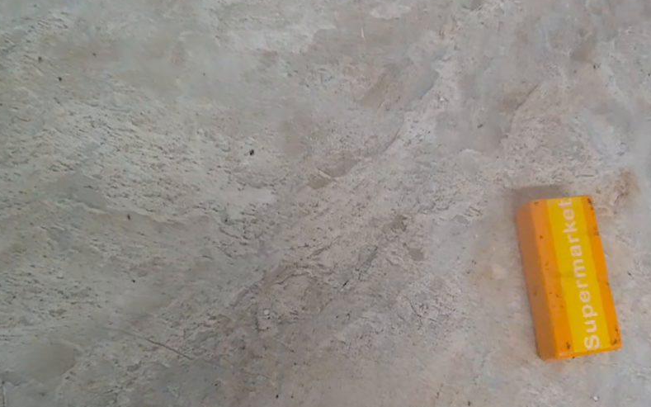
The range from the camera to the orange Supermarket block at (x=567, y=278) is 20 cm.
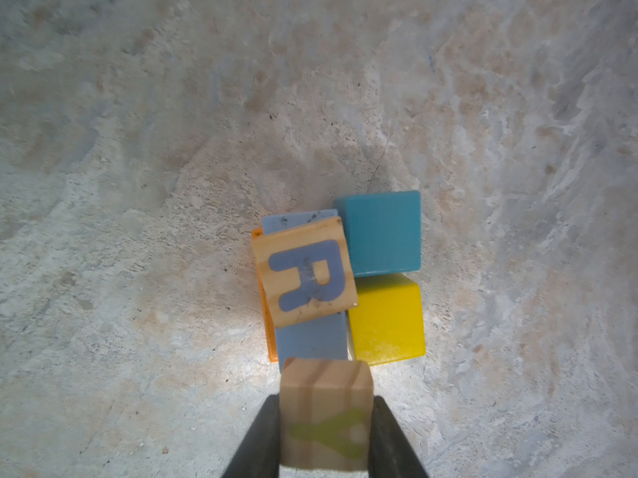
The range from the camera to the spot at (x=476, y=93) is 13 cm.
